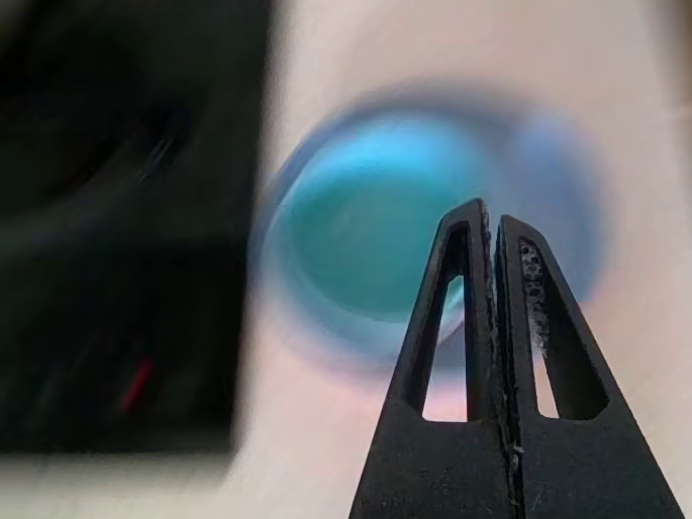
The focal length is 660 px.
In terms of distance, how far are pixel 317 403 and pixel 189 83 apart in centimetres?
27.1

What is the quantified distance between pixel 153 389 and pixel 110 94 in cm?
24.1

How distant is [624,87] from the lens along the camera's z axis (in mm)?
447

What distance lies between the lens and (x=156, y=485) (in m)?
0.384

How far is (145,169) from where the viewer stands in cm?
48.3

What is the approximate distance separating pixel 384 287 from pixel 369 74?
0.626ft

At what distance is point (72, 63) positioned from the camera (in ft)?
1.770

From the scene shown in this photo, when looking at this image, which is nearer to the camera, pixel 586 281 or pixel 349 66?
pixel 586 281

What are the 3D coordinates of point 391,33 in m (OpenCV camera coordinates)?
(0.037, -0.174, 0.502)

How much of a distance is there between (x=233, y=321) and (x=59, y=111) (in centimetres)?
23.2

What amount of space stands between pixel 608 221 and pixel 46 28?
468mm

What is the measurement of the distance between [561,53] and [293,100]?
201mm

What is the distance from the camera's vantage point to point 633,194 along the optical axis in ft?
1.345

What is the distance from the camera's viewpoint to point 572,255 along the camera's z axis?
0.379 metres

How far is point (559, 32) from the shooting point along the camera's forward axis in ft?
1.564

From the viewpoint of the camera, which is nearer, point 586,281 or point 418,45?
point 586,281

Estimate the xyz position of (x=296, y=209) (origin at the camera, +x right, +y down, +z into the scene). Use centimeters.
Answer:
(-2.6, -2.9, 37.9)

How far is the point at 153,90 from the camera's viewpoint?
1.688 feet

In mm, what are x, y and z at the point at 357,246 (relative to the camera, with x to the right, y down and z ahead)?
(8, -8, 386)

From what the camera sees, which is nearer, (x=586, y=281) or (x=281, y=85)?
(x=586, y=281)

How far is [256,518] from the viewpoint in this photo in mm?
367
